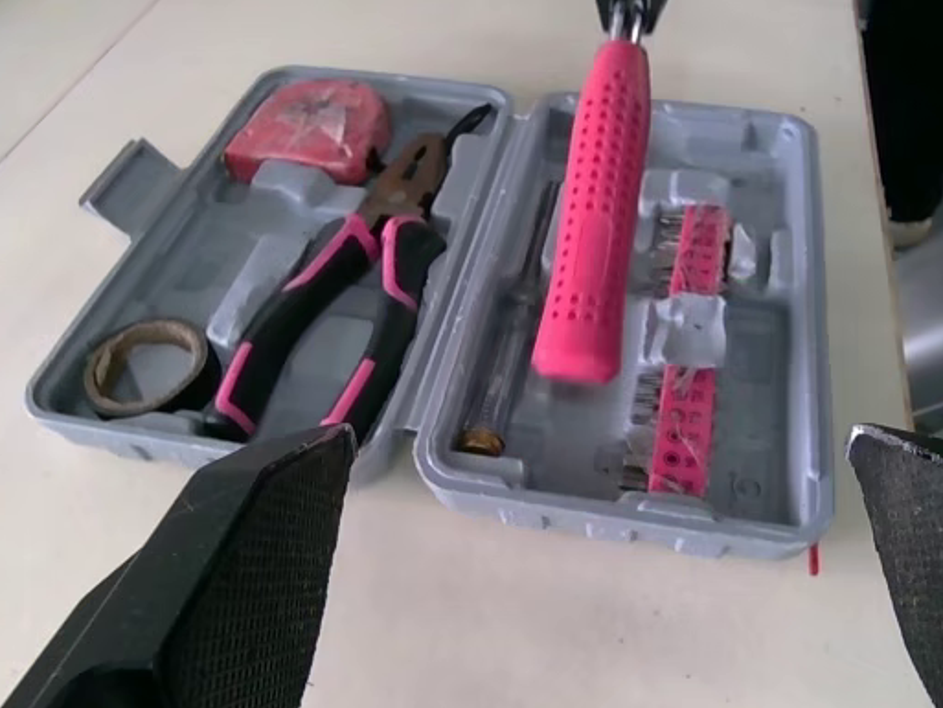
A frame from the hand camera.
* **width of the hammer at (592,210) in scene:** 22mm
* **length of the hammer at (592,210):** 105mm
